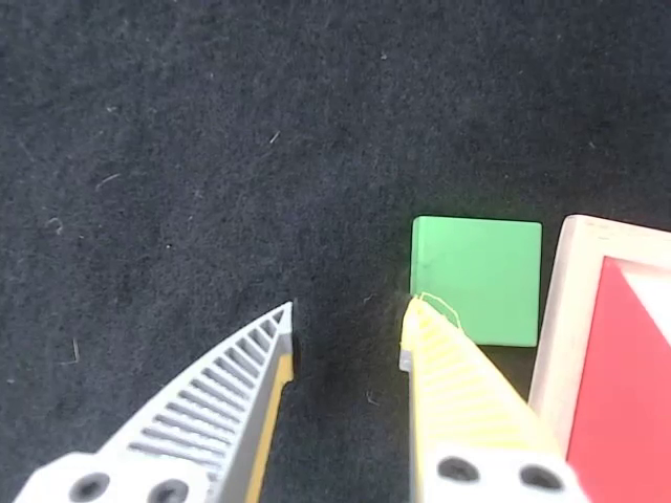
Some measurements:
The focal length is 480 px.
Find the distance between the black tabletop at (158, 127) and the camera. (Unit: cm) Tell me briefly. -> 13.8 centimetres or so.
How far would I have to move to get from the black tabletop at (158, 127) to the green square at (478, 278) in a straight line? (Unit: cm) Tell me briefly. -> Around 10.0 centimetres.
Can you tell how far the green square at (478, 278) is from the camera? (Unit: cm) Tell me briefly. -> Estimated at 13.1 centimetres.
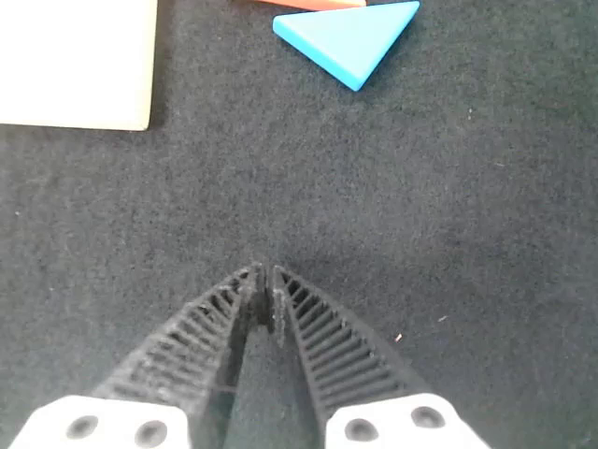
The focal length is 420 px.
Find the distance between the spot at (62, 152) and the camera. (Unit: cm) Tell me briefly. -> 15.4 centimetres or so.
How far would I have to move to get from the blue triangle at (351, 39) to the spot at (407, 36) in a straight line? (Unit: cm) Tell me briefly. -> Around 2.5 centimetres.
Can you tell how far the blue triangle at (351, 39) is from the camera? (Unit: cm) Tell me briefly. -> Estimated at 14.9 centimetres.
